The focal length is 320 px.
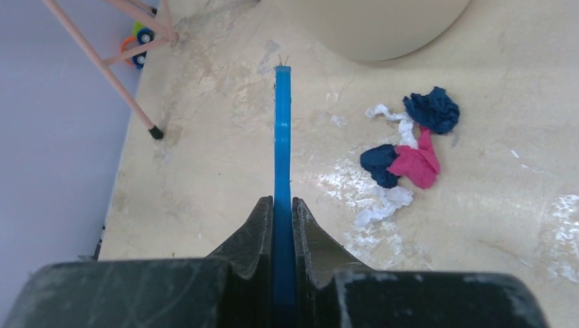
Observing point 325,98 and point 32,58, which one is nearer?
point 325,98

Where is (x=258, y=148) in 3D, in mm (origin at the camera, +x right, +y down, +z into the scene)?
(-46, -23, 476)

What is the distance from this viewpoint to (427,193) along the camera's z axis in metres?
0.339

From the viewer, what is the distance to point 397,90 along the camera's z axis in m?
0.377

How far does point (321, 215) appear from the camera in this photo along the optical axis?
40.2 centimetres

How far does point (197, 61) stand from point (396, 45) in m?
0.380

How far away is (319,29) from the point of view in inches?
13.10

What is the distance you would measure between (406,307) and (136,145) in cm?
71.0

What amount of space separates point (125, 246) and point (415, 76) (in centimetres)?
58.6

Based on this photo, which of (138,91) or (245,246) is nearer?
(245,246)

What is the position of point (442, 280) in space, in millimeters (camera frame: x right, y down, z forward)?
(16, 12, 33)

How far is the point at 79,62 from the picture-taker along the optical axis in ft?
2.120

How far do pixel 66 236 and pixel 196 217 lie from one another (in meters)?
0.356

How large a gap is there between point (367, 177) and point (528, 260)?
169 millimetres

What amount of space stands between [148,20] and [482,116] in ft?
1.769

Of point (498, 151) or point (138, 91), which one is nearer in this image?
point (498, 151)

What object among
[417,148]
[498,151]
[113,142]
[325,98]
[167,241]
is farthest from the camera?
[113,142]

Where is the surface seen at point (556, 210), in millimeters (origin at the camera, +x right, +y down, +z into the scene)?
(233, 40, 280)

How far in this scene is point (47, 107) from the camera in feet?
2.008

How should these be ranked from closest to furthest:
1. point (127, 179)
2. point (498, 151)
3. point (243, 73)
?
1. point (498, 151)
2. point (243, 73)
3. point (127, 179)

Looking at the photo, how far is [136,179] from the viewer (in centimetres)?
63.7

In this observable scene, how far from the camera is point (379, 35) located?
1.070ft

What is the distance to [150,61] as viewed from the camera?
2.236 ft
